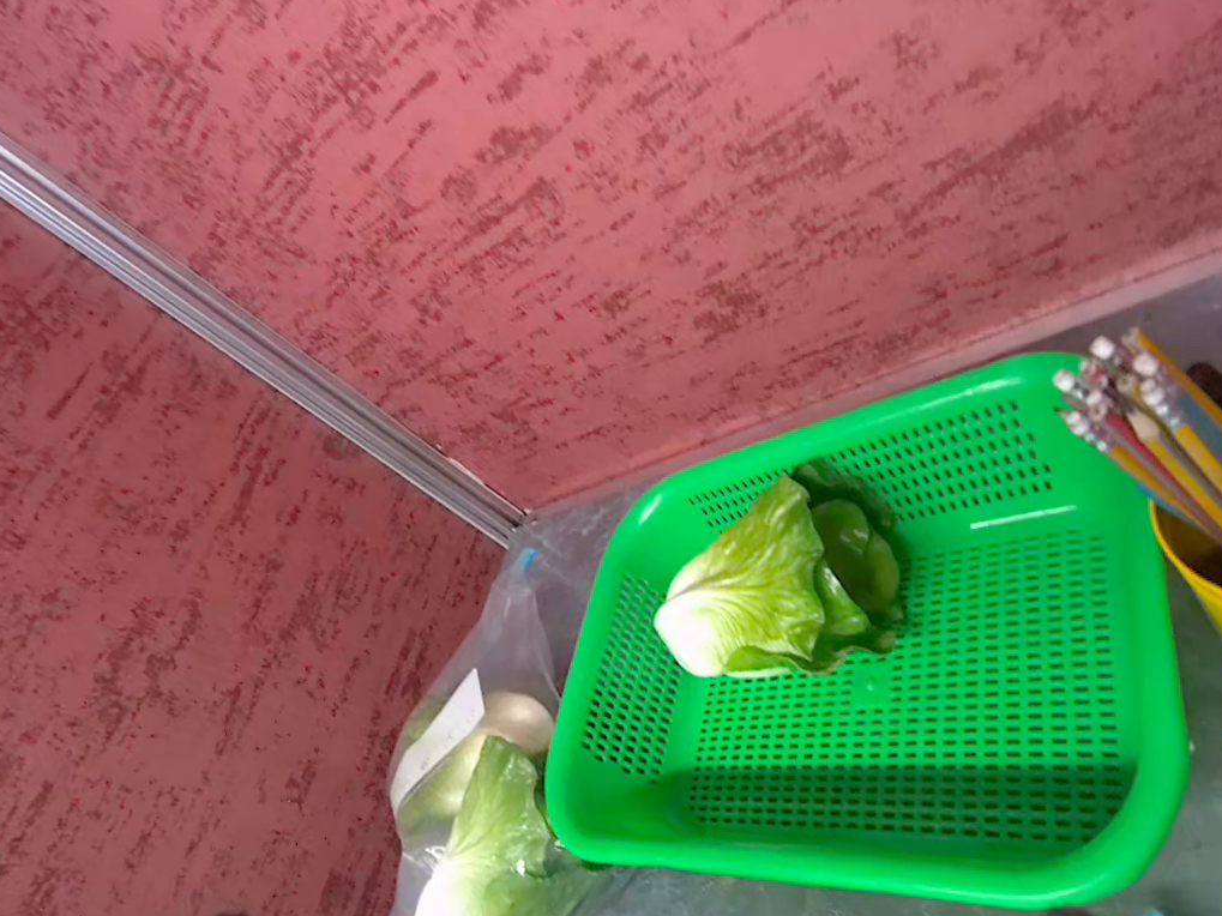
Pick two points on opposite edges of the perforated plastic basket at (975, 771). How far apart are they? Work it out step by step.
Real span ~ 26.8 cm
Edges: (819, 424), (883, 891)
Apparent span = sqrt((883 - 819)**2 + (891 - 424)**2) = 471 px
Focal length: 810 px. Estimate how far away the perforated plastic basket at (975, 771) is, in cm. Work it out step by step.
Depth = focal length * real span / apparent span = 810 * 26.8 / 471 = 46.1 cm
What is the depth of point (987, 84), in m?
0.471
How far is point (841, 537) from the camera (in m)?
0.509
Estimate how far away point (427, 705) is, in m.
0.696
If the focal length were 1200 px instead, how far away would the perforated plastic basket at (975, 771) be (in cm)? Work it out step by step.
Depth = focal length * real span / apparent span = 1200 * 26.8 / 471 = 68.3 cm
